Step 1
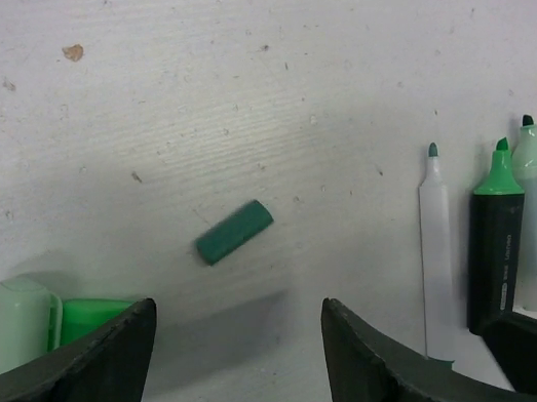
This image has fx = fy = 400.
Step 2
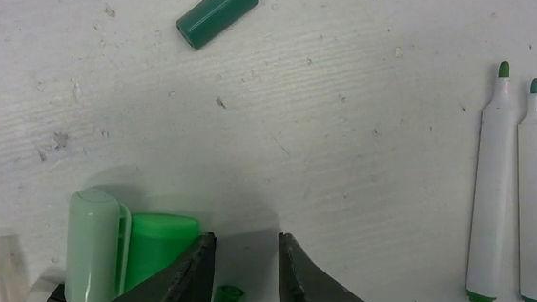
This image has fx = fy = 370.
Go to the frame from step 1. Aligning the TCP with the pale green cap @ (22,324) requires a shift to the left.
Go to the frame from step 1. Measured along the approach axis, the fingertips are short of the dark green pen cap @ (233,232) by 2.9 cm.
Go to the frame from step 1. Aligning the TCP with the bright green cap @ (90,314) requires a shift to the left.
